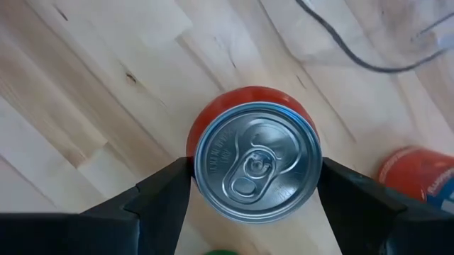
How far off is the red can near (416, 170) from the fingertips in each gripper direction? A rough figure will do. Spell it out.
right six inches, down two inches, forward three inches
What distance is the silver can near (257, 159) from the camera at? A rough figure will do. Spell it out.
four inches
